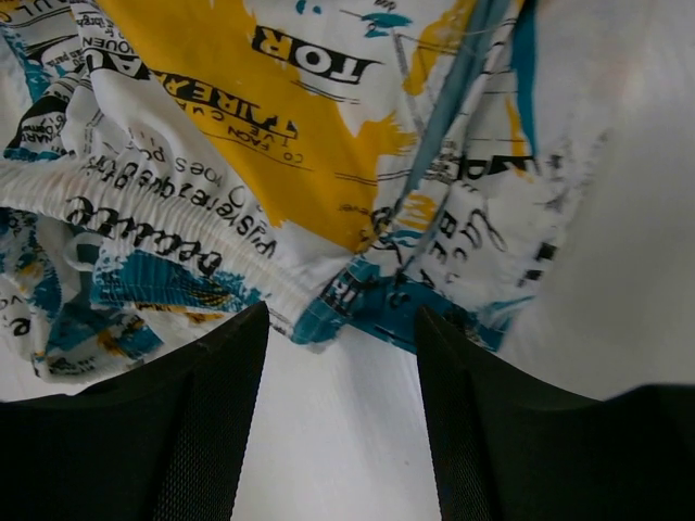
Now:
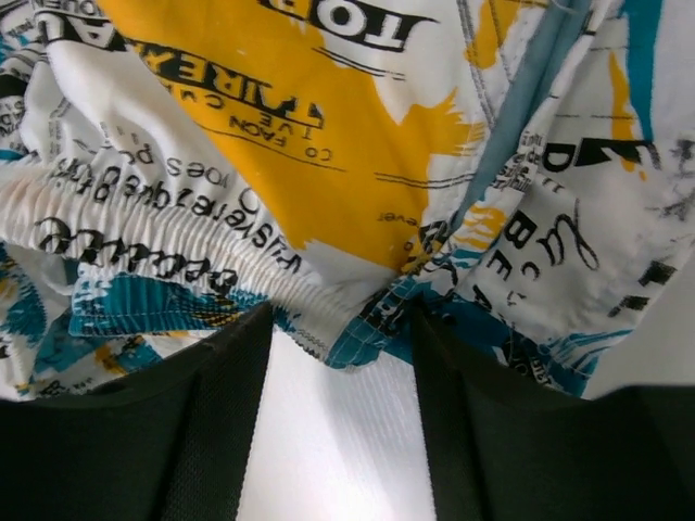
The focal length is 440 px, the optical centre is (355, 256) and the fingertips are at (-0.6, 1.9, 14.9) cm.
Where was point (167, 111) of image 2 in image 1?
[178, 123]
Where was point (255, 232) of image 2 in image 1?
[239, 222]
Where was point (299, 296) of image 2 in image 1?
[271, 278]
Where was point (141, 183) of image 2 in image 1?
[153, 176]
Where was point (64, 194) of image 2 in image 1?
[91, 181]
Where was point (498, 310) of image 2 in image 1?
[440, 288]
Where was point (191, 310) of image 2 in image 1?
[189, 289]
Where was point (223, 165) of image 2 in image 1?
[218, 167]
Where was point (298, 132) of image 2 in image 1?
[278, 141]
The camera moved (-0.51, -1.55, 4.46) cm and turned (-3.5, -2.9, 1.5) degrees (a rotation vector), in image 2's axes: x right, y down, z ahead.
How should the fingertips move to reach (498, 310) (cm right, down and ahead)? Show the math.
Same point in image 1: (440, 288)
Lens distortion: small
With the camera's turn undone = (440, 288) rotated by (3.5, 2.9, -1.5) degrees = (464, 259)
Disparity in y = 259 - 310 = -51 px
Pixels from centre = 259 - 256 = 3 px
Depth = (focal length · move down - pixels from centre · move ahead) / disparity = (440 · (-1.55) - 3 · 4.46) / (-51) = (-682 - 13.38) / (-51) = -695.38 / (-51) = 13.6 cm
Right of the camera = (x - centre x) · depth / focal length = (498 - 355) · 13.6 / 440 = 4.4 cm
Down from the camera = (y - centre y) · depth / focal length = (310 - 256) · 13.6 / 440 = 1.7 cm
From the fingertips = (right, down, depth) - fingertips = (4.4, 1.7, 13.6) - (-0.6, 1.9, 14.9) = (5.0, -0.2, -1.3) cm
Would closing now pinch that exact spot? no
